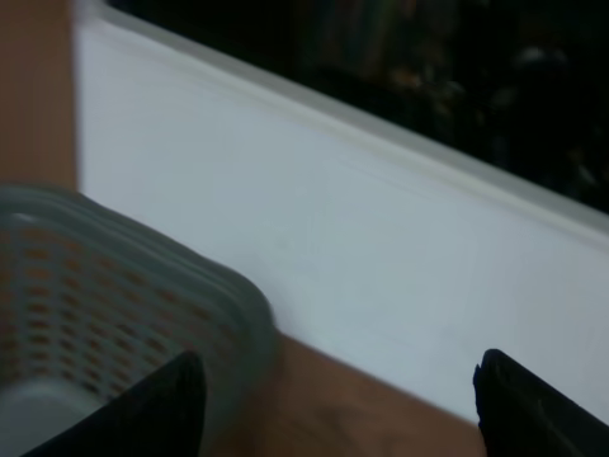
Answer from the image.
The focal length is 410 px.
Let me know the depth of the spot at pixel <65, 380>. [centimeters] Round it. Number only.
49
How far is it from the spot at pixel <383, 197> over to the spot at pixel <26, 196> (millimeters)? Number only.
376
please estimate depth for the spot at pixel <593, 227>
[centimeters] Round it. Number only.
46
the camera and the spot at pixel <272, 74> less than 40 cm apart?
no
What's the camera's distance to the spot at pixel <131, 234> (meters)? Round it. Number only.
0.38
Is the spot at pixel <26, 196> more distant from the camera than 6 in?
yes
